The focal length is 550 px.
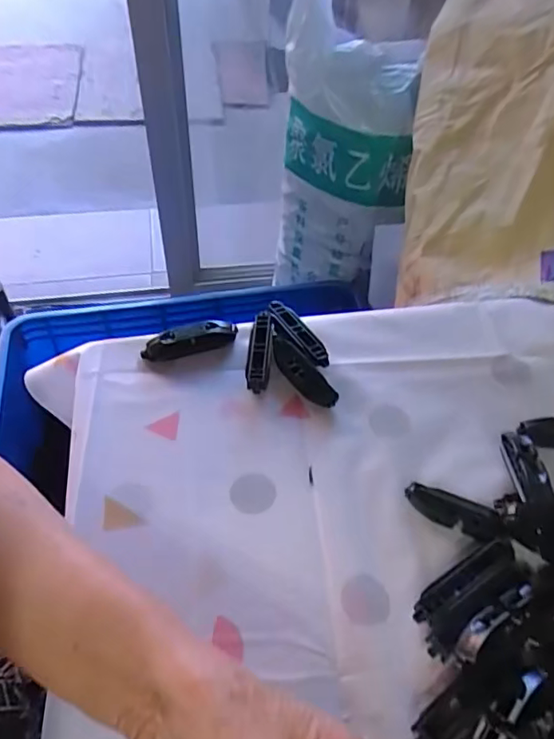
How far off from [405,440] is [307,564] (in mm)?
124

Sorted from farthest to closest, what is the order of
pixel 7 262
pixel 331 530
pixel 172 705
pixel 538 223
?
pixel 7 262, pixel 538 223, pixel 331 530, pixel 172 705

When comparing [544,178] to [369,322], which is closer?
[369,322]

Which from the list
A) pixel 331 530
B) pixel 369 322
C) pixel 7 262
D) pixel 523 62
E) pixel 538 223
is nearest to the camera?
pixel 331 530

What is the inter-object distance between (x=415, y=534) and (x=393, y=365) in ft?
0.492

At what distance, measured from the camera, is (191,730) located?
0.734 feet

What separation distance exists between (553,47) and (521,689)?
685mm

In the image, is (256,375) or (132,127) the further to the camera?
(132,127)

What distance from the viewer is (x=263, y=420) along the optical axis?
435 mm

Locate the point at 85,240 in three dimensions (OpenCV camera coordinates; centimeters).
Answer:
(-48.2, -32.5, 139.3)

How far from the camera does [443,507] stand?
38.0 cm

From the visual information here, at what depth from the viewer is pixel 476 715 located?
297 mm

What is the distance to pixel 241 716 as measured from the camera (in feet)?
0.737

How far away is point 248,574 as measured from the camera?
0.356 metres

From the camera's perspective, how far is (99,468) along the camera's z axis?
0.404 meters

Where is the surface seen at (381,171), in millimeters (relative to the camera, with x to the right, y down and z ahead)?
(159, -299, 838)

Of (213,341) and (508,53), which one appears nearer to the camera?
(213,341)

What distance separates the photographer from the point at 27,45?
2099mm

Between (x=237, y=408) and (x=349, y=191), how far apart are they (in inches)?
23.01

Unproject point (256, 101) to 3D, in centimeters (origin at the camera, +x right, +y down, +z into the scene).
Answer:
(-7.4, -96.8, 199.8)

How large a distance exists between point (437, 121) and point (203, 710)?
0.685 metres

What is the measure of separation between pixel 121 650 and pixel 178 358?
254 mm

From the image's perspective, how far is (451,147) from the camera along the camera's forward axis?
677 millimetres
